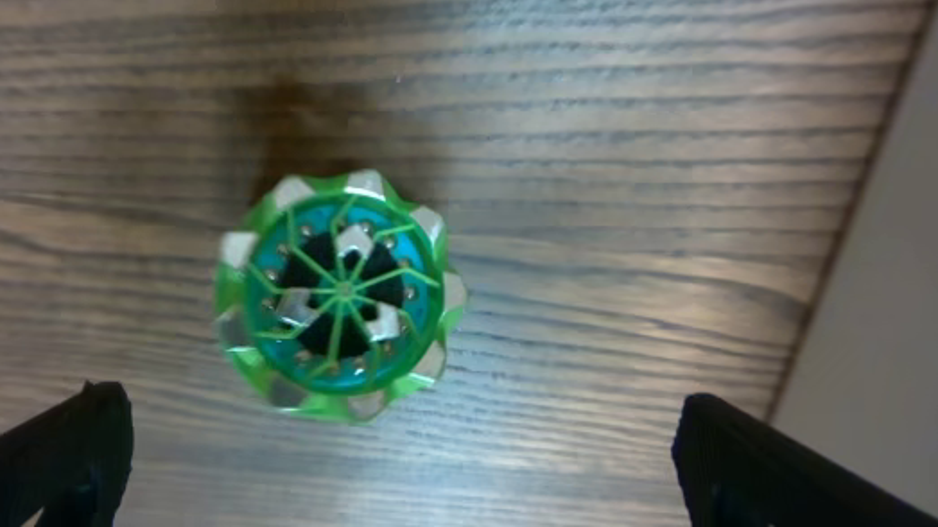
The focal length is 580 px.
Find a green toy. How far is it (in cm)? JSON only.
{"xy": [339, 291], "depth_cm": 11.6}
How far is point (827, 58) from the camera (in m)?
0.131
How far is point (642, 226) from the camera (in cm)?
14.5
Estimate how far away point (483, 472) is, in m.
0.172
